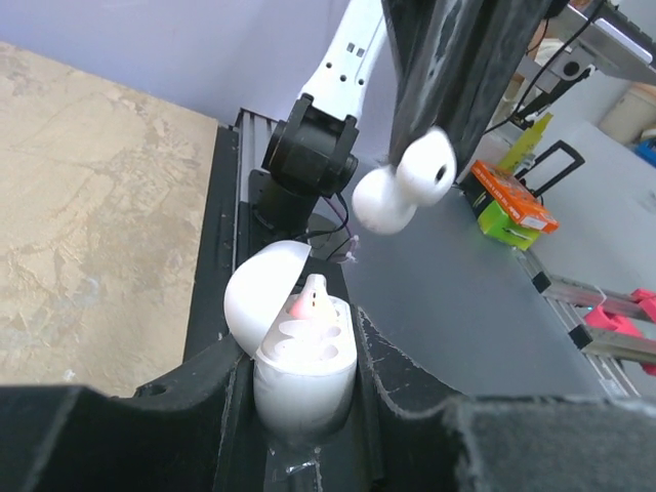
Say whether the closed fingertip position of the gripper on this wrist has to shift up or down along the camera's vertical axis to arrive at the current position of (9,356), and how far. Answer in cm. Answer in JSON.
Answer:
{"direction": "down", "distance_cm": 4.5}

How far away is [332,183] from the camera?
39.9 cm

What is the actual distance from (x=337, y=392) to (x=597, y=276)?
2274 mm

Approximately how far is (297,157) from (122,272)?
187mm

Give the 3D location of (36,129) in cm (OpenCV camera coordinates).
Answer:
(-32.0, -12.8, 42.4)

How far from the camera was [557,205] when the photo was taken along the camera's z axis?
225.4cm

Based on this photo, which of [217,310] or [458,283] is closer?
[217,310]

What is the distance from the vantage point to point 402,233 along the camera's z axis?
1.990 feet

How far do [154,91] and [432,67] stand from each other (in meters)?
0.660

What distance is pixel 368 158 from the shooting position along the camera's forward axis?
0.752 metres

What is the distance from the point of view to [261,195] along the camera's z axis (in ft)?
1.538

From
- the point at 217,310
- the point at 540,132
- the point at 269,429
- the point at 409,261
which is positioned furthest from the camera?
the point at 540,132

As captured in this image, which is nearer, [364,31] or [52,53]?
[364,31]

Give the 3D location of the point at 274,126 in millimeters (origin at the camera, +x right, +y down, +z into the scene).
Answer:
(-104, -211, 685)

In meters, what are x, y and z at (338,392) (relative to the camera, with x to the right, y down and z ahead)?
(0.001, 0.031, 0.087)

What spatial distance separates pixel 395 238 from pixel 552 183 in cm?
144.3

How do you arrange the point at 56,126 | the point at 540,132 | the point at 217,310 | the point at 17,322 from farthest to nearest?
the point at 540,132 → the point at 56,126 → the point at 217,310 → the point at 17,322

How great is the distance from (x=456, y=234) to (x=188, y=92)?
50.4 centimetres

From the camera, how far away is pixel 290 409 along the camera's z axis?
0.277ft

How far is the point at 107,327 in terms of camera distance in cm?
30.0

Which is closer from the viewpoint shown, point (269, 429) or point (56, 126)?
point (269, 429)

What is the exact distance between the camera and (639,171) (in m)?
1.958

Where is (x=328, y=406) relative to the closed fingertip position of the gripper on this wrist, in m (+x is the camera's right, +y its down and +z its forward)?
(0.007, 0.010, -0.062)

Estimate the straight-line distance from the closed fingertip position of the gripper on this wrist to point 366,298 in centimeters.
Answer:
31.0

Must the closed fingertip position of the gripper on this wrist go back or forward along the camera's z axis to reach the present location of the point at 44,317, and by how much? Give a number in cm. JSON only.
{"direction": "forward", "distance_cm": 13.6}

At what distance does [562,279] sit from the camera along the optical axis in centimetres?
67.9

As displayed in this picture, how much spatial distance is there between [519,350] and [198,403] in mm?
536
